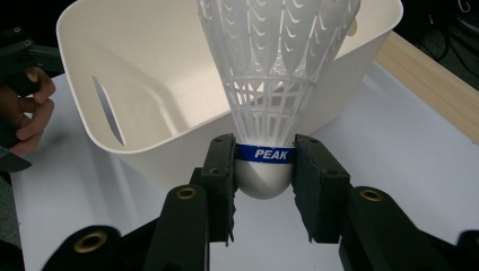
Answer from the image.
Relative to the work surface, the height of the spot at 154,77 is 0.035 m.
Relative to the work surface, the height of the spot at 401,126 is 0.000 m.
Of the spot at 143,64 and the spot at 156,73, the spot at 143,64 is higher.
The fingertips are 0.178 m off the work surface.
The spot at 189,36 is 0.068 m above the work surface.
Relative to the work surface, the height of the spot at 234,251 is 0.000 m.
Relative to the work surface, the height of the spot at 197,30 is 0.070 m.
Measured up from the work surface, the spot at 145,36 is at 0.094 m.
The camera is 0.281 m above the work surface.
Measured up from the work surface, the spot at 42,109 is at 0.078 m.
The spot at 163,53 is 0.062 m above the work surface.
